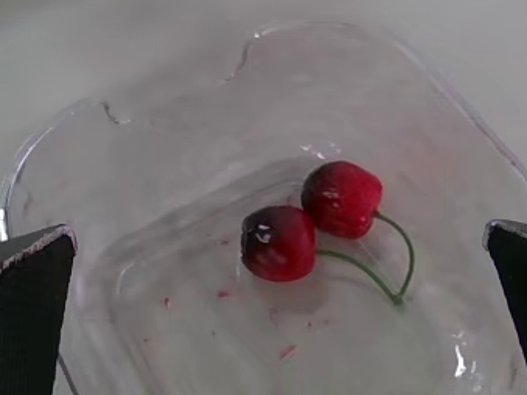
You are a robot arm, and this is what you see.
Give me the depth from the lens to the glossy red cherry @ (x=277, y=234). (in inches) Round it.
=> The depth is 9in.
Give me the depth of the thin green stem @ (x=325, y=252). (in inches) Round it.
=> The depth is 10in.
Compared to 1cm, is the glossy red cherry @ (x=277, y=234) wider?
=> Yes.
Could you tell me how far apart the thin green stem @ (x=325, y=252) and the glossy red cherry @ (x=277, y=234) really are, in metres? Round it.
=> Close to 0.03m.
